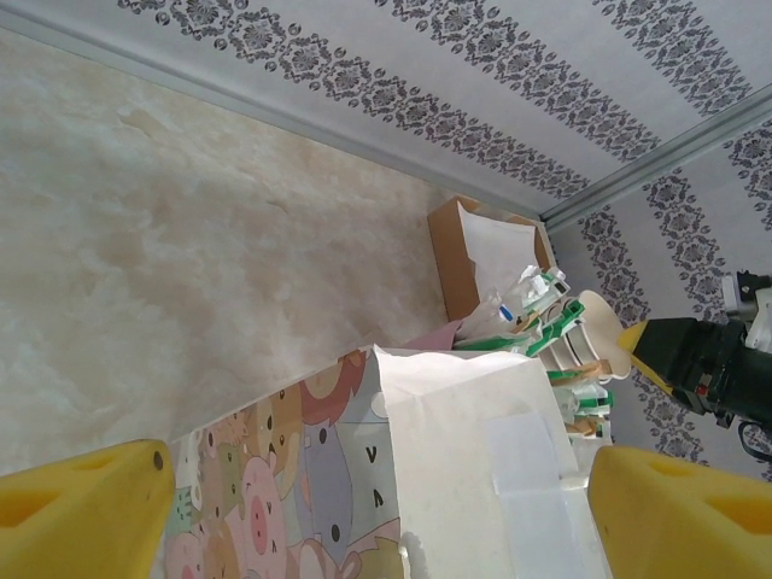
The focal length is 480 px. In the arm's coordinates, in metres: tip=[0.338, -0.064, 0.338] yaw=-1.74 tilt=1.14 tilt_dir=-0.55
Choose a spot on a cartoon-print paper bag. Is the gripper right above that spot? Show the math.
Cartoon-print paper bag: pixel (287, 491)
Spot straight below the gripper: (71, 541)
Error right in the picture ≈ 0.048 m
Error up in the picture ≈ 0.014 m
Picture right, in the arm's axes = (cos(yaw), sin(yaw)) = (cos(-1.74), sin(-1.74)) = (-0.168, -0.986)
Picture up, in the arm's axes = (-sin(yaw), cos(yaw)) = (0.986, -0.168)
Move = error right × picture right + error up × picture up = 0.048 × (-0.168, -0.986) + 0.014 × (0.986, -0.168) = (0.006, -0.050) m
Goal = tip + move = (0.338, -0.064) + (0.006, -0.050) = (0.344, -0.114) m
Distance to move = √(0.006² + (-0.050)²) = 0.050 m
Lined up (within 0.02 m)? 0.050 ≥ 0.02, so no
